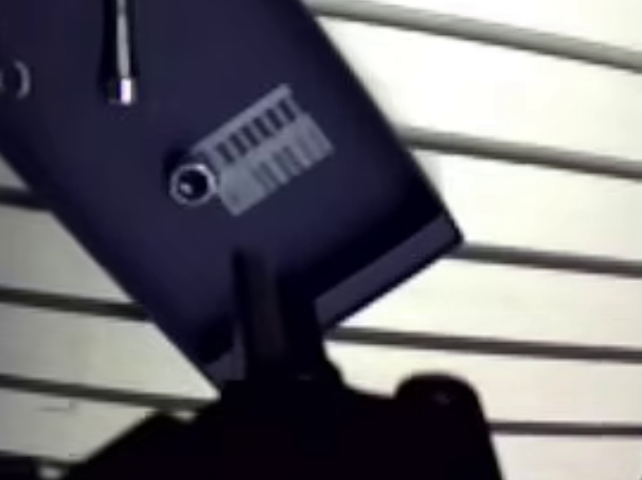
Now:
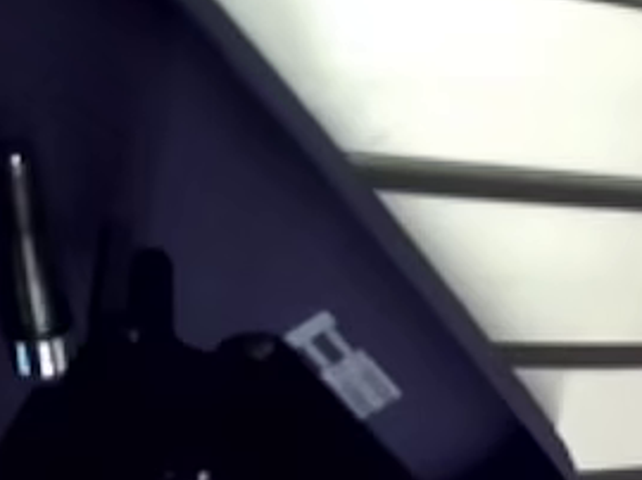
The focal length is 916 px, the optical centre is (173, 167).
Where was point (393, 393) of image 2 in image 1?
[328, 147]
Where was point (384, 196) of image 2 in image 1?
[321, 19]
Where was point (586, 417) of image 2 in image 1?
[457, 190]
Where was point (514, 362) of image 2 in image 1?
[408, 142]
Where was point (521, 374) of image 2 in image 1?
[413, 151]
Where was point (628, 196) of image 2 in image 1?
[474, 32]
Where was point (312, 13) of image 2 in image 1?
out of view
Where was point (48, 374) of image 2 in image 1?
[125, 99]
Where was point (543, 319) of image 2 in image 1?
[425, 110]
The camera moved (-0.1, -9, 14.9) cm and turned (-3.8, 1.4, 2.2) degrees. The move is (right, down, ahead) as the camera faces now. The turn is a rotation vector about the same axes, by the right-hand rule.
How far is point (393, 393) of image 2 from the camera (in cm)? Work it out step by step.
Match in image 1: (328, 147)
Lens distortion: too large to triangulate
Depth: about 21.6 cm
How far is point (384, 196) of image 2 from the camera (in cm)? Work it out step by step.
Match in image 1: (321, 19)
Lens distortion: small
Without the rotation = (321, 19) rotated by (3.8, -1.4, -2.2) degrees = (293, -49)
Shift in y = -49 - 196 = -245 px
Pixels from centre = -49 - 167 = -216 px
Depth = (focal length * move down - pixels from centre * move ahead) / shift = (916 * (-9) - (-216) * 14.9) / (-245) = (-8244 - (-3218.4)) / (-245) = -5025.6 / (-245) = 20.5 cm
